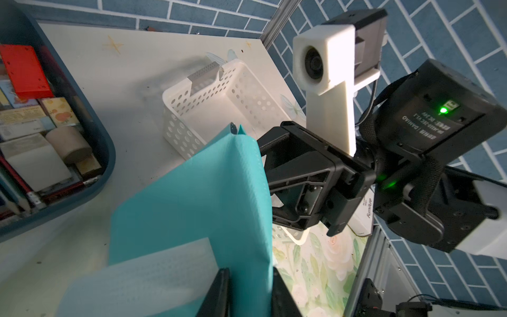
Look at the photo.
The gap from the gripper tips to the white perforated basket @ 220,96 is around 383 millimetres.
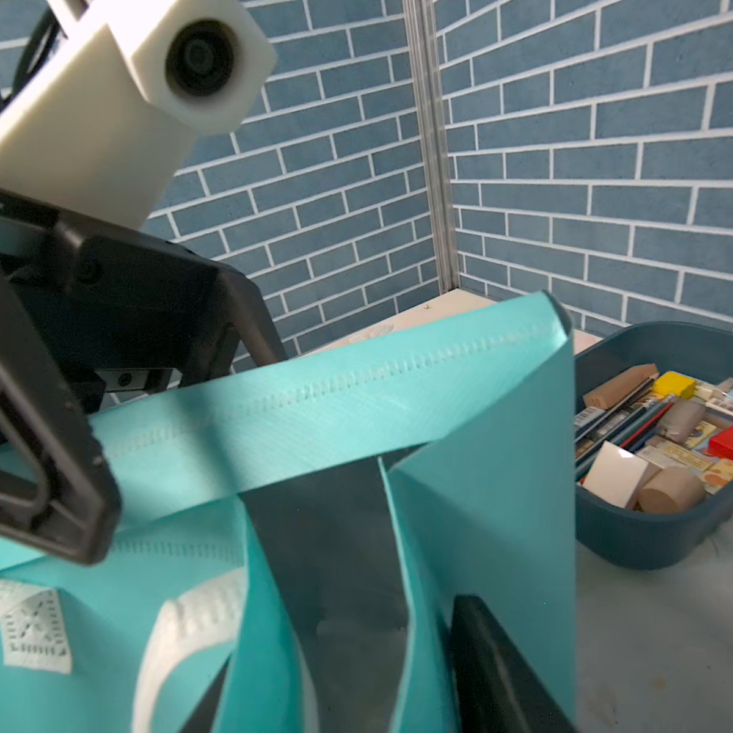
The gap from the gripper tips to the bag @ 459,390 is around 53 millimetres.
